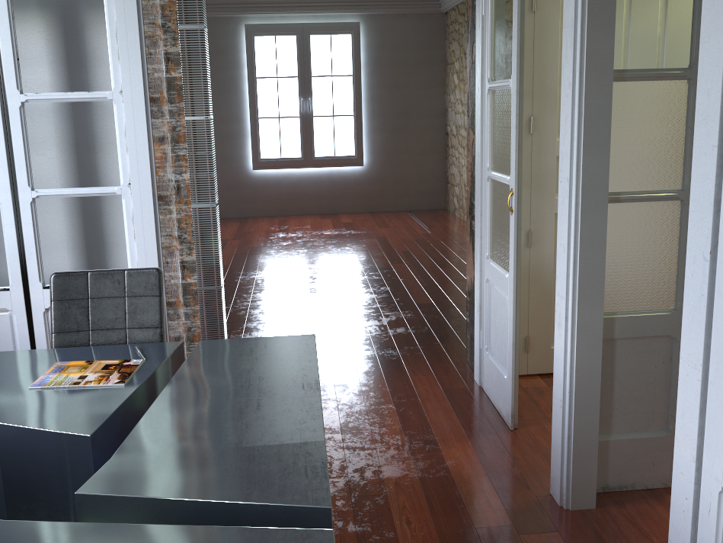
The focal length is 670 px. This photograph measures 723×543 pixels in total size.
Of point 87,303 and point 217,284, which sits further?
point 217,284

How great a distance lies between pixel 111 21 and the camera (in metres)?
2.91

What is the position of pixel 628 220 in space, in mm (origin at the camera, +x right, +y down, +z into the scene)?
(975, -189, 2474)

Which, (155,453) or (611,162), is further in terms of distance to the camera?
(611,162)

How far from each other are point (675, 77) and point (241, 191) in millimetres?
7810

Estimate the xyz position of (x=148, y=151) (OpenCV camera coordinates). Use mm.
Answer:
(-972, -548, 3046)

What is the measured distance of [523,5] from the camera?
110 inches

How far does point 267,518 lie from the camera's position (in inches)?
60.1

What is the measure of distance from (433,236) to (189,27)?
17.3 feet

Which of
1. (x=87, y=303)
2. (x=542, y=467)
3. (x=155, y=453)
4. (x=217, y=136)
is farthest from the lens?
(x=217, y=136)

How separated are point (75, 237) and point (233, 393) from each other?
6.00ft

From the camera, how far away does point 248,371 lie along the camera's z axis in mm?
2259

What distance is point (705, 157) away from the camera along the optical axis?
5.09 ft

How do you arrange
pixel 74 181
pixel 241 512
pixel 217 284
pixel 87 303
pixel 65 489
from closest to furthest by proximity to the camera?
pixel 241 512
pixel 65 489
pixel 87 303
pixel 217 284
pixel 74 181

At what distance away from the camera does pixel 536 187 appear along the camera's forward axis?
11.8 feet

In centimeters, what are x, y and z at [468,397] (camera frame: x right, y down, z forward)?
(56, 66, 359)

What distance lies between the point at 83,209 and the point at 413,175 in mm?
6825

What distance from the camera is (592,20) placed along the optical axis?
2.18m

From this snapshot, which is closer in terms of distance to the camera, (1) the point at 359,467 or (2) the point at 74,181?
(1) the point at 359,467

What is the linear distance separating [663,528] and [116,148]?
2928 millimetres

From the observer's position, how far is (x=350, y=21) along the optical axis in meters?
9.22

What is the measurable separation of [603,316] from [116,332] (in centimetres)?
182

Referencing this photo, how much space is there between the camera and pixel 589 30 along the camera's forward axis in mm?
2190
